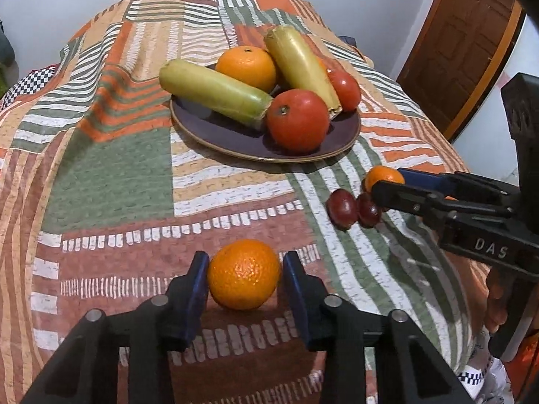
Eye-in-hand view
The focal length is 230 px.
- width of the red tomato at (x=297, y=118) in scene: 5 centimeters
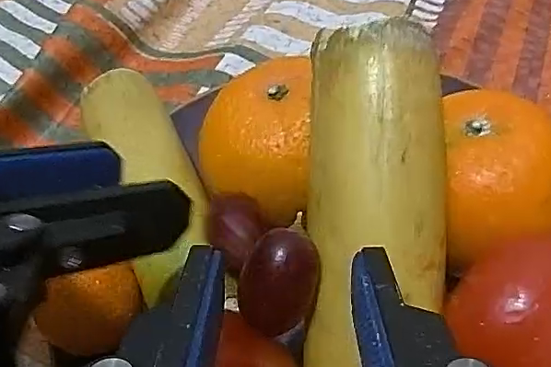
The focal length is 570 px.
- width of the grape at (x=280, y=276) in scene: 2 centimeters
